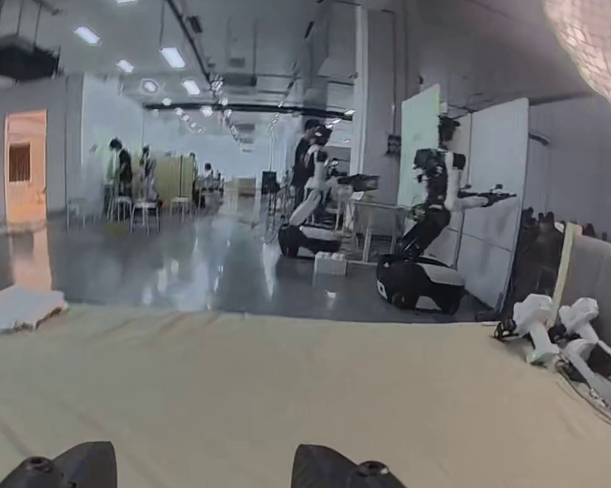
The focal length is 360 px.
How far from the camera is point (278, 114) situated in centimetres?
675.8

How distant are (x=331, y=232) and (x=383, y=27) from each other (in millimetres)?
3992

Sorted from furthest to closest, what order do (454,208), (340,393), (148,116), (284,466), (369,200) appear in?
(148,116) > (369,200) > (454,208) > (340,393) > (284,466)

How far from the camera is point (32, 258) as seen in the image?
322.5 centimetres

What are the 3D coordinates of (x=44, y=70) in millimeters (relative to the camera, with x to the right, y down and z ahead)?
(-4509, -3499, 5044)

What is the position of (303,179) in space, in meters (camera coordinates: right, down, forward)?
(-0.002, -0.771, 4.329)

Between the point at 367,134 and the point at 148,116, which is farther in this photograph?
the point at 148,116

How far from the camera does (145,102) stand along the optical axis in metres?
6.589

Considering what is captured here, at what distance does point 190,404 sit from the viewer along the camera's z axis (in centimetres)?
54.5

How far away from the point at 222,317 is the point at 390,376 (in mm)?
478

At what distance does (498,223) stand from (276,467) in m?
3.060

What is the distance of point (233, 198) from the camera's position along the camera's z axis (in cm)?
648.0

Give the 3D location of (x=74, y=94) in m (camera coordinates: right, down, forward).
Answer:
(-3.974, -2.942, 5.374)

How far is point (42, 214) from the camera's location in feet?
18.425

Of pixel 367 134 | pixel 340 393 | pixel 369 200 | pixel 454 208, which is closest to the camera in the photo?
pixel 340 393

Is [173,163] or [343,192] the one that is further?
[173,163]

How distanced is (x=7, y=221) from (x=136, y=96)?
3.667 metres

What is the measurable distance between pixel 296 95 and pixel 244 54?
138.5 centimetres

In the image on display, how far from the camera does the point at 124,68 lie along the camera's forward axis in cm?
627.3

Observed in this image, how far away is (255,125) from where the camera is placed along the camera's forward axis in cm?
672.9

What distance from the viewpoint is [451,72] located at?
6.620m

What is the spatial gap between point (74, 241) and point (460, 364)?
188.68 inches

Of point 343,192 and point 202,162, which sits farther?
point 202,162
